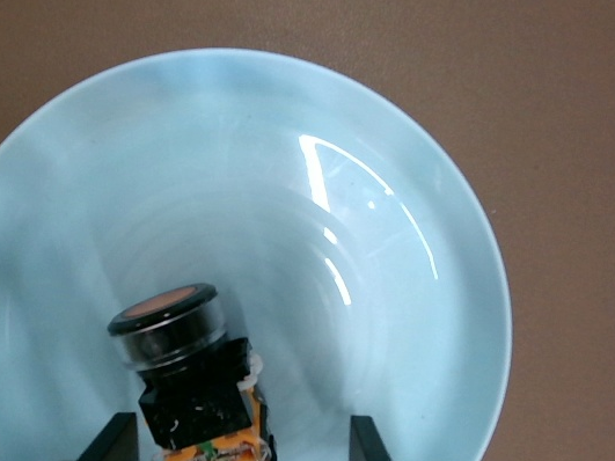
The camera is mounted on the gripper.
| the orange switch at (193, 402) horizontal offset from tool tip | left by 1.4 cm |
